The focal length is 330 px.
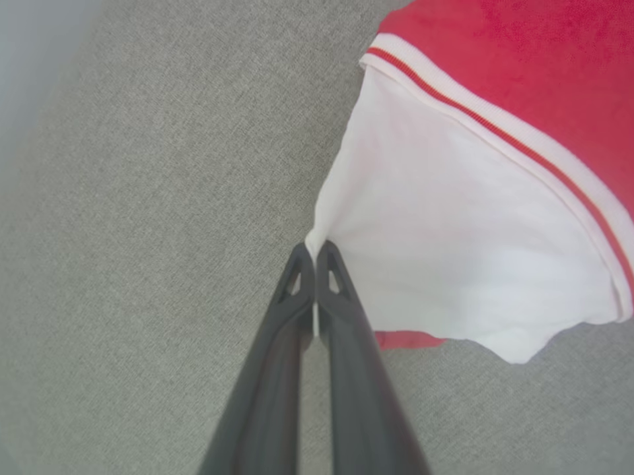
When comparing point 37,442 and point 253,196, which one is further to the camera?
point 37,442

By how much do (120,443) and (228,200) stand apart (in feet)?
0.641

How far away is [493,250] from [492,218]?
15 mm

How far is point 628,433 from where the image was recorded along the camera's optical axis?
6.46 inches

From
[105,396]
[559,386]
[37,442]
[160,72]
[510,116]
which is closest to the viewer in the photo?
[510,116]

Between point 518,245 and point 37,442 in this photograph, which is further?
point 37,442

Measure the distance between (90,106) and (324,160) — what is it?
17.9 cm

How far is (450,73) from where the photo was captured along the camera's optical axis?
0.490ft

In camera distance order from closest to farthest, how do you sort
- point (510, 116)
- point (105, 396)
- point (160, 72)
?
point (510, 116)
point (160, 72)
point (105, 396)

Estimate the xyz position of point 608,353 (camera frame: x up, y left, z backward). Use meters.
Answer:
(-0.061, -0.152, -0.158)

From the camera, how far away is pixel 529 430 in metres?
0.171

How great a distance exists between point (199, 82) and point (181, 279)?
12.3 cm

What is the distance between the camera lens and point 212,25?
194mm

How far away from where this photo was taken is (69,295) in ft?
0.779

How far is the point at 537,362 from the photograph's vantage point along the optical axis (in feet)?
0.541

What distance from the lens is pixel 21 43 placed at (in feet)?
1.036

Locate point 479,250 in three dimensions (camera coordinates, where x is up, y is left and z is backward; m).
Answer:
(-0.006, -0.075, -0.146)

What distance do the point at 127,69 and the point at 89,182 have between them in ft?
0.268

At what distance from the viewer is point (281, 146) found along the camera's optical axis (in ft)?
0.604

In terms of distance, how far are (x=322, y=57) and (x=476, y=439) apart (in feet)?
0.753

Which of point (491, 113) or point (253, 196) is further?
point (253, 196)

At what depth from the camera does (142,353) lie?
8.71 inches

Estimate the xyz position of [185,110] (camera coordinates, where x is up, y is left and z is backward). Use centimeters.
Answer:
(7.9, 8.1, -20.1)
